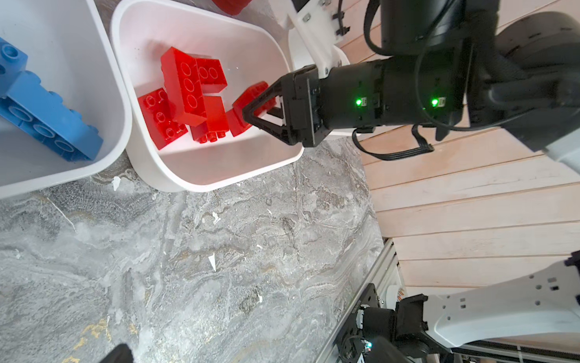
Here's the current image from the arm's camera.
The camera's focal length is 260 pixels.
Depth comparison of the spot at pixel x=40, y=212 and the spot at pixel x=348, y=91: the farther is the spot at pixel x=348, y=91.
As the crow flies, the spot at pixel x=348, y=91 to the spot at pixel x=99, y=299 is twenty-seven centimetres.
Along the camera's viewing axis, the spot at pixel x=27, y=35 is nineteen centimetres out.
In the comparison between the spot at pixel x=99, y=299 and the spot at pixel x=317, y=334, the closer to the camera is the spot at pixel x=99, y=299.
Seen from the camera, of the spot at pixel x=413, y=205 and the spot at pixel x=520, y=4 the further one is the spot at pixel x=413, y=205.
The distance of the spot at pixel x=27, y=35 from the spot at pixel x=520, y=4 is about seventy-six centimetres.
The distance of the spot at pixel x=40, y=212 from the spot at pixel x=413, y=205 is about seventy-seven centimetres.
